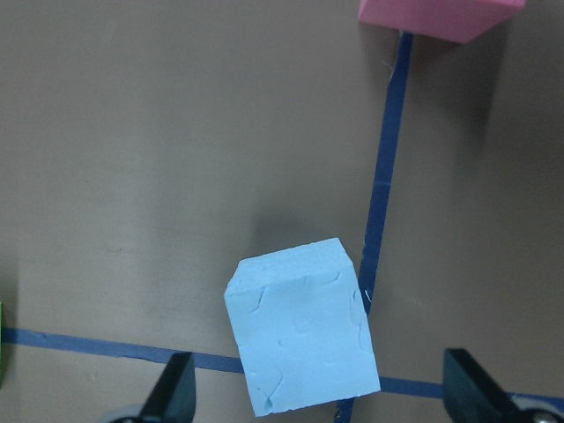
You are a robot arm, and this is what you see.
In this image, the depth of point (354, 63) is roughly 22.0 cm.
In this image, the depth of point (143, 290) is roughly 24.4 cm.
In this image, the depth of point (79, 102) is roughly 22.7 cm.
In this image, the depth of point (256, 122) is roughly 22.6 cm.
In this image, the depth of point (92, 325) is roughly 24.8 cm.
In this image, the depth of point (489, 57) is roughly 21.8 cm.
